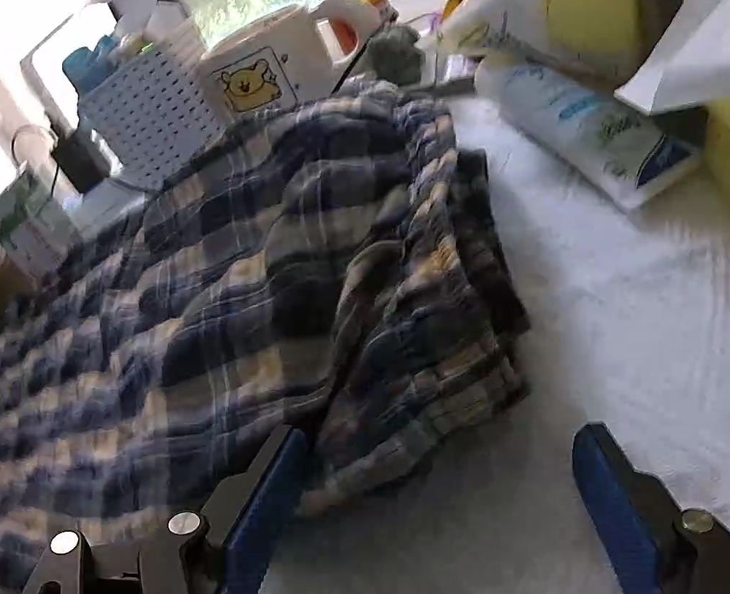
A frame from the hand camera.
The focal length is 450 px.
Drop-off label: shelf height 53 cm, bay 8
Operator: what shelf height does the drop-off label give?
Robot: The label gives a shelf height of 53 cm.
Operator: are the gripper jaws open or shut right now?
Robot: The gripper jaws are open.
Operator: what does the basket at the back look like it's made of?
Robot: It looks like it's made of plastic.
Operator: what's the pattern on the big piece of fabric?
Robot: plaid checks
Operator: In this picture, how far from the camera is the spot at pixel (678, 511)? Roughly is fine.
Robot: about 64 millimetres
